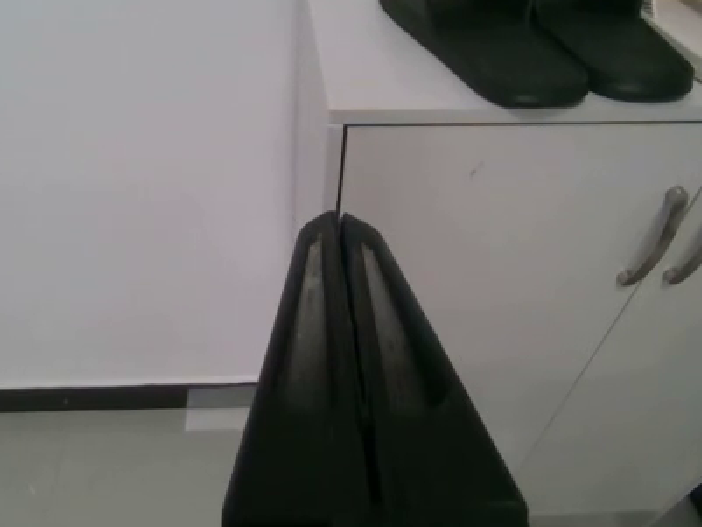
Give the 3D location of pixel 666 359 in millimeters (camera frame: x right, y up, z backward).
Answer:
(260, -80, -504)

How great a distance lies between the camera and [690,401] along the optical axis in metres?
0.558

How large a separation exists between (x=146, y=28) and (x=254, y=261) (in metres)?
0.294

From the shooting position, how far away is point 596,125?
0.327 m

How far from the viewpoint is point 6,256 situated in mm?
631

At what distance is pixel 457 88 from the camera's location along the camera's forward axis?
31.1 centimetres

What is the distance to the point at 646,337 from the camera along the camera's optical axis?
0.478m

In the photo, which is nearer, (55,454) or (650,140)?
(650,140)

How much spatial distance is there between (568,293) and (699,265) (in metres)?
0.081

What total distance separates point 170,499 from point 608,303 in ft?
2.120

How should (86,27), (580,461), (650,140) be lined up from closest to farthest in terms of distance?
(650,140), (86,27), (580,461)

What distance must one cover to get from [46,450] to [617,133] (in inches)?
33.07

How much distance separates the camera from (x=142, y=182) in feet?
1.944

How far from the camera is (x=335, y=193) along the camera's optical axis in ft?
1.059

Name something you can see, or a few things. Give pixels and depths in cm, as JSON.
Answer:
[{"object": "cabinet", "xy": [503, 163], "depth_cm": 33.3}]

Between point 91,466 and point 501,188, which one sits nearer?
point 501,188

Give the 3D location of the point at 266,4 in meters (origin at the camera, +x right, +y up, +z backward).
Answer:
(-0.075, 0.228, -0.492)

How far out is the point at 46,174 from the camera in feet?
1.857
